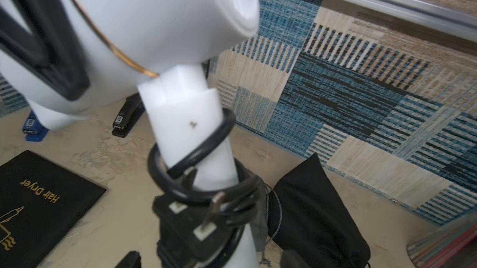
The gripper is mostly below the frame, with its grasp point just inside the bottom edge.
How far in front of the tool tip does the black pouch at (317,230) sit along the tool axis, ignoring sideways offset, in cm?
Something like 22.5 centimeters.
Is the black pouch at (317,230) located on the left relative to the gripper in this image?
no
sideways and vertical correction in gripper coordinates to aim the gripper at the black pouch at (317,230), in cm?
The gripper should go 20.4 centimeters to the right and 21.9 centimeters down.
